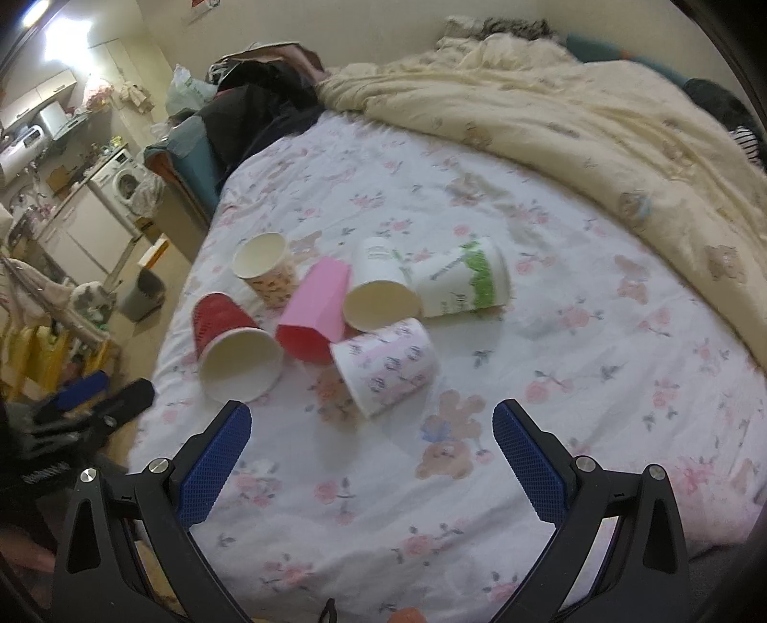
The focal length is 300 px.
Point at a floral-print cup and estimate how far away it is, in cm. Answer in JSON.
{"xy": [388, 369], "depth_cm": 21.5}
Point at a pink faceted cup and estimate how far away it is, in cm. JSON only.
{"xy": [314, 309], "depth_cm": 26.3}
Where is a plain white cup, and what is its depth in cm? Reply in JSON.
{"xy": [380, 287], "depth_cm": 25.8}
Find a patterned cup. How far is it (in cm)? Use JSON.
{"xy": [266, 270], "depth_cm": 29.2}
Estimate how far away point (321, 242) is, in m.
0.400
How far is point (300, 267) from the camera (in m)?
0.381
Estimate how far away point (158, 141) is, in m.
0.404
